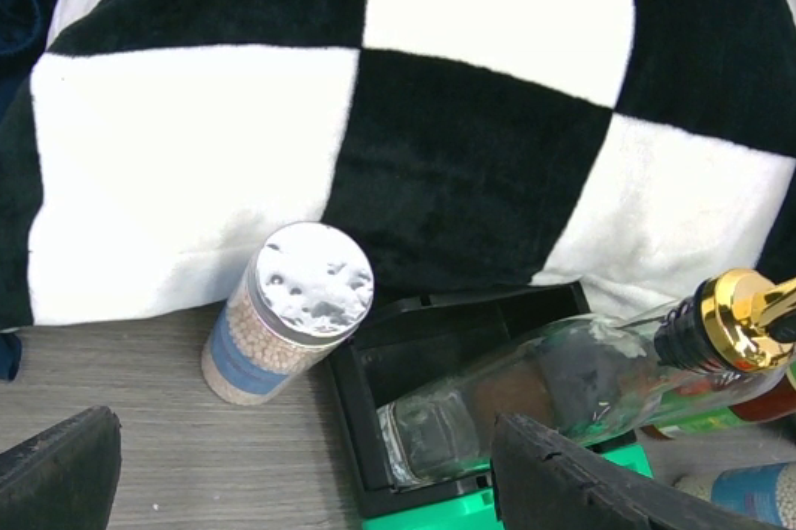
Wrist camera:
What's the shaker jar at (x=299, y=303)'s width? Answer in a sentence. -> The breadth of the shaker jar at (x=299, y=303) is about 5.1 cm.
